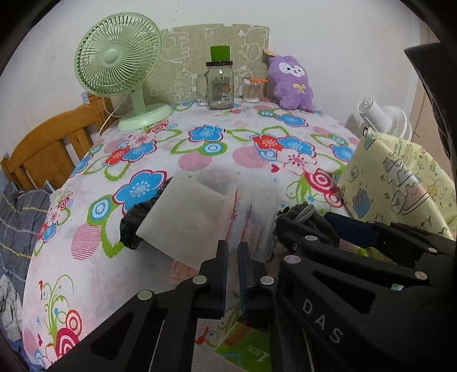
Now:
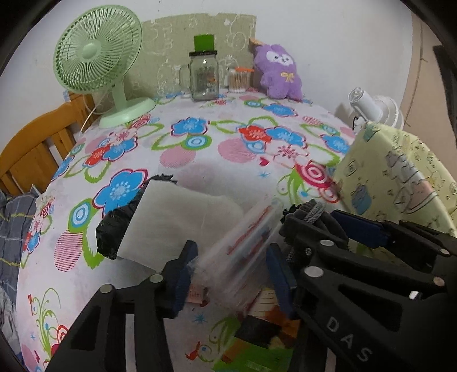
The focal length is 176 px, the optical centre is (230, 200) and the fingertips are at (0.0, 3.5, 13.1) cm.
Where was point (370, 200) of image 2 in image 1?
[369, 203]
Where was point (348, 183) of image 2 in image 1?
[350, 188]
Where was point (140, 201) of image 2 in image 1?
[161, 197]
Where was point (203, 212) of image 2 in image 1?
[220, 210]
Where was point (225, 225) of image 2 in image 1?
[238, 223]
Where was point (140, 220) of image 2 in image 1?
[164, 213]
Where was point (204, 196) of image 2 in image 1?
[221, 196]
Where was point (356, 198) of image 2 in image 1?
[357, 203]
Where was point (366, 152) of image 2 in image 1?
[366, 158]
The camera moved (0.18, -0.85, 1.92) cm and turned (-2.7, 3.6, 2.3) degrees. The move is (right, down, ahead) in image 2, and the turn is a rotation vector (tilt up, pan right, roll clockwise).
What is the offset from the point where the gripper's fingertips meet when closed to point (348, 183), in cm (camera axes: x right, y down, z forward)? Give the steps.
Match in image 1: (350, 188)
Lens distortion: too large to triangulate
Depth ≈ 16.5 cm
Right of the camera ≈ 13.3 cm
Down from the camera ≈ -1.9 cm
Offset = (right, down, depth) − fingertips = (13.3, -1.9, 16.5) − (0.0, 3.5, 13.1) = (13.3, -5.4, 3.4) cm
Is that point where the fingertips would close? no
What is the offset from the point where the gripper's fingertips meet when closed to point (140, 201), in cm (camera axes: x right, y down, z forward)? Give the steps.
Match in image 1: (161, 197)
Lens distortion: too large to triangulate
Depth ≈ 12.5 cm
Right of the camera ≈ -7.0 cm
Down from the camera ≈ 0.1 cm
Offset = (right, down, depth) − fingertips = (-7.0, 0.1, 12.5) − (0.0, 3.5, 13.1) = (-7.0, -3.4, -0.6) cm
Is that point where the fingertips would close? no
